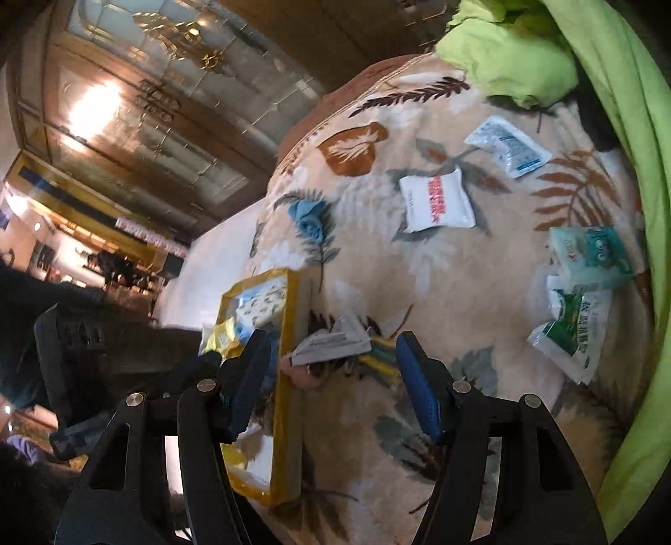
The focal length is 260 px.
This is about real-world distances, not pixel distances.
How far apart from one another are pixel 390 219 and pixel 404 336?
0.195 metres

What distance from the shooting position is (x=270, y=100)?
91.7 centimetres

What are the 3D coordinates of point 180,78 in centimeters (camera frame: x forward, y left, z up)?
(75.1, 68.2, 87.5)

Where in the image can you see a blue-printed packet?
(508, 146)

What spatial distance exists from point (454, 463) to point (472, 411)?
0.021m

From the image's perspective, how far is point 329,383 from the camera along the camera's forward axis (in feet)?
0.854

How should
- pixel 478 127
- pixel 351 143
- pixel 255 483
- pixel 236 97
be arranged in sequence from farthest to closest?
pixel 236 97 > pixel 351 143 > pixel 255 483 > pixel 478 127

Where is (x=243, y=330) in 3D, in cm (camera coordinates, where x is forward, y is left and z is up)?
(30.6, 11.1, -7.1)

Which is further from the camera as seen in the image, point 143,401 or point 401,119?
point 401,119

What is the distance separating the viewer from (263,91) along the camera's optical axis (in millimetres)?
867

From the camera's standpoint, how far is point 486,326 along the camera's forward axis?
183 millimetres

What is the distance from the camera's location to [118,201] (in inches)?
71.26

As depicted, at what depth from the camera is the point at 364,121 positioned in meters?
0.380

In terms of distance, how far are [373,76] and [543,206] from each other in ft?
1.356

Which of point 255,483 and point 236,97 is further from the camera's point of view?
point 236,97

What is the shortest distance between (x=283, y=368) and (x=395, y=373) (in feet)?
0.365

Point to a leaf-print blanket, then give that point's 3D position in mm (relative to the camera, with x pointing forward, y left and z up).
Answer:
(482,268), at (201, -132, 5)

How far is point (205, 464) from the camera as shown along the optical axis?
4.5 centimetres

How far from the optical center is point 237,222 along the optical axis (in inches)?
67.56
